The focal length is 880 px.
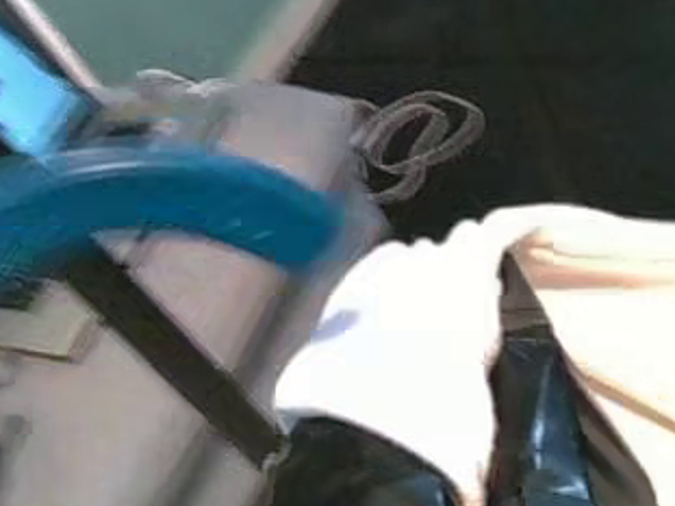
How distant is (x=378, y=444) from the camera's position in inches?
2.98

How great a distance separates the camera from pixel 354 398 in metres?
0.080

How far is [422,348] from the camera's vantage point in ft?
0.272

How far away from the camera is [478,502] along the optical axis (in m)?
0.072

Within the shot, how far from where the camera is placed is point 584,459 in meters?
0.074

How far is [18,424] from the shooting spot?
0.817 meters

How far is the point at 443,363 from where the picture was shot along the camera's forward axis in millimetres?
81

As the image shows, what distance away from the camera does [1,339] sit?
2.891 ft

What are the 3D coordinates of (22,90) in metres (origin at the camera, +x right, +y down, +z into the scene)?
(-0.350, -0.182, 0.968)

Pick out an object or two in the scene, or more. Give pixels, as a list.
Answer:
- white garment [671,322]
